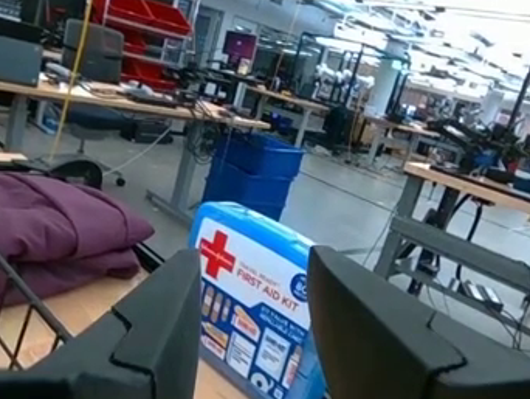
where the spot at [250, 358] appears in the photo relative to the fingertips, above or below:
below
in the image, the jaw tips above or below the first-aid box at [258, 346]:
above
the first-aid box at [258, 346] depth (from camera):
40.5 cm
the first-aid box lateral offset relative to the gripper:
3.3 cm right
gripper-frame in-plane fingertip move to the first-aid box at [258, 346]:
3.3 cm right / 21.1 cm down
